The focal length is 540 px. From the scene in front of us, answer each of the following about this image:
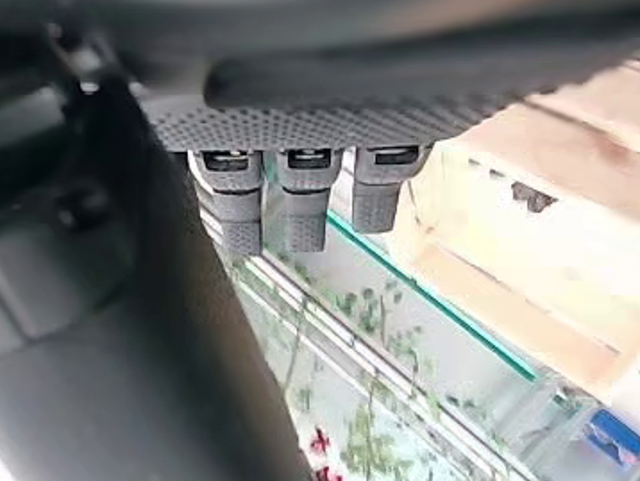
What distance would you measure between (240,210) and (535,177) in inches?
14.22

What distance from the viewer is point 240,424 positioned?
73mm

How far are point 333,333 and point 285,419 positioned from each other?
1.098 metres

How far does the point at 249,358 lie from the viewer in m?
0.079

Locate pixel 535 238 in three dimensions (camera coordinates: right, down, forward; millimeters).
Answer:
(260, 2, 722)

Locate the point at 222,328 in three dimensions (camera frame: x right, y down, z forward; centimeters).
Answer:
(-1.4, 1.2, 7.3)

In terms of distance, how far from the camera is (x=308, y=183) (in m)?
0.160

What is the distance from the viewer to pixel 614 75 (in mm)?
475

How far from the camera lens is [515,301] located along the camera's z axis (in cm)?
73.0

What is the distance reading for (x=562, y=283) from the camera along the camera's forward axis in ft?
2.381

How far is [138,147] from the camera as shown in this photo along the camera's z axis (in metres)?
0.061

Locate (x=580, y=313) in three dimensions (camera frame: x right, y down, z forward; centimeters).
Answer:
(31.4, 9.4, 71.3)

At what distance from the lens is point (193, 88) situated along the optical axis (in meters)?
0.065

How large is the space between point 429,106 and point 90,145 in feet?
0.146

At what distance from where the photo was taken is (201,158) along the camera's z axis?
13.8 cm

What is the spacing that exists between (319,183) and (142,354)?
10.9cm

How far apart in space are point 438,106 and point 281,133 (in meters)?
0.033
